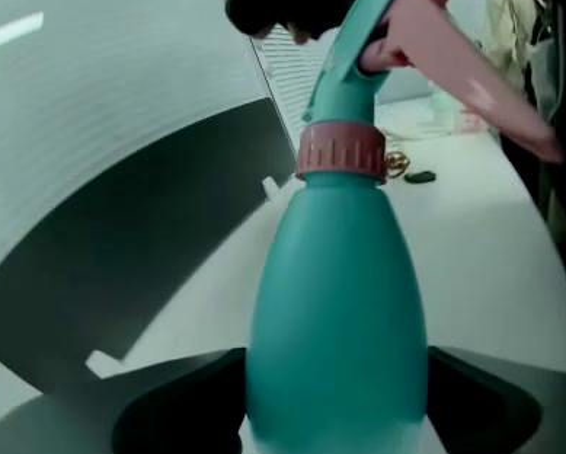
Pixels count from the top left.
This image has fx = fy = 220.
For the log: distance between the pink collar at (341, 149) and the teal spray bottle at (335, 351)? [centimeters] Measured point to point, the pink collar at (341, 149) and the teal spray bottle at (335, 351) are 6.4 cm apart.
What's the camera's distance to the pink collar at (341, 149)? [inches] The range from the camera to the pink collar at (341, 149) is 2.5 in.
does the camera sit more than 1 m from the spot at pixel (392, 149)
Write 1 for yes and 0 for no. 0
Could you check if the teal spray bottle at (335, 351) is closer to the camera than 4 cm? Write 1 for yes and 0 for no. 0
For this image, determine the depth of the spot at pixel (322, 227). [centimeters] The distance between the lens and the spot at pixel (322, 227) is 7.0 cm.
